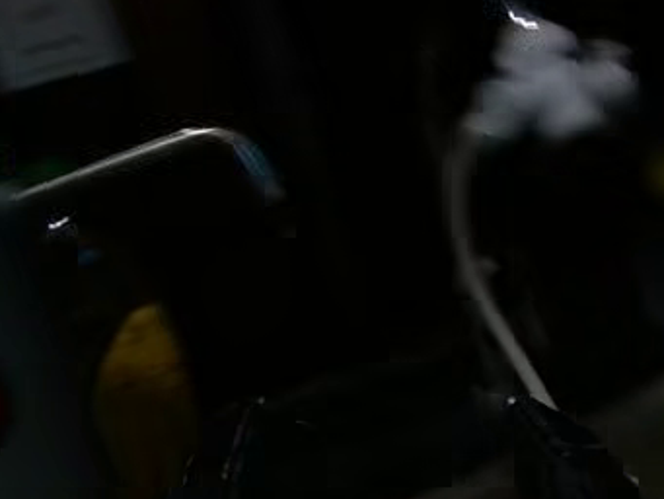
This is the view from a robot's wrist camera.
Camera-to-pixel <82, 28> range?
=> approx. 0.524 metres
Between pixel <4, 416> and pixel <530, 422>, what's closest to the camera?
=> pixel <530, 422>
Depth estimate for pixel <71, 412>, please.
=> approx. 0.325 metres
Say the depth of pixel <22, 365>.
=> approx. 0.310 metres
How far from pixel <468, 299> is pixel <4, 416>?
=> approx. 0.377 metres
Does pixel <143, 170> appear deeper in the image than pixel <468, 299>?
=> no
